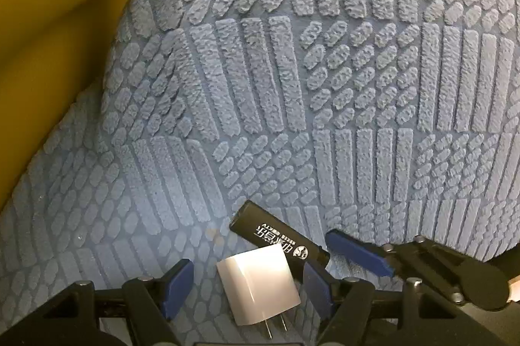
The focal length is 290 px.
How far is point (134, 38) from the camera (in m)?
0.115
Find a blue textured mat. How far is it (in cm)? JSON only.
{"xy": [288, 94], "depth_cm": 13.7}
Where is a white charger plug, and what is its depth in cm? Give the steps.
Location: (258, 288)
Edges: (247, 251), (270, 317)
Span in pixels = sqrt((270 - 247)^2 + (317 - 251)^2) = 70 px
Physical span: about 4.2 cm
Depth = focal length * physical span / span in pixels = 290 * 4.2 / 70 = 17.4 cm
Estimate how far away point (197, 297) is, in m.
0.169
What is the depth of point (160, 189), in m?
0.177
